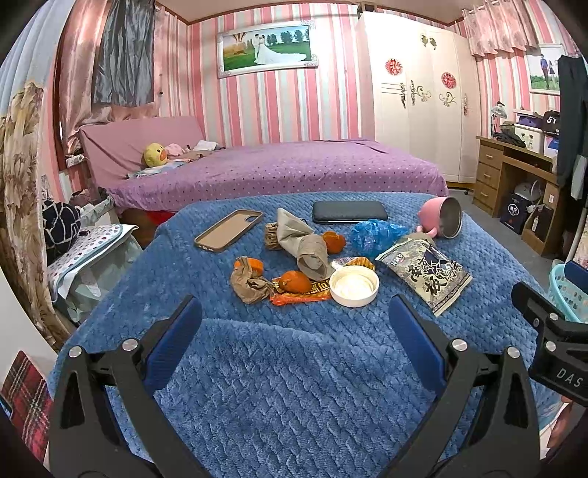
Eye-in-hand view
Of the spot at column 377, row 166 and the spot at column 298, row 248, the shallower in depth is the spot at column 298, row 248.
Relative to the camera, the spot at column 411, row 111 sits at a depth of 2.00 m.
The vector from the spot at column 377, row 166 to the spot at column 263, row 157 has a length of 0.75 m.
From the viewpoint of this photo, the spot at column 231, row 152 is 2.02 m away.
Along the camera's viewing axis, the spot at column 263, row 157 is 1.44 m out.
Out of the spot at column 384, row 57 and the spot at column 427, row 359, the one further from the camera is the spot at column 384, row 57.
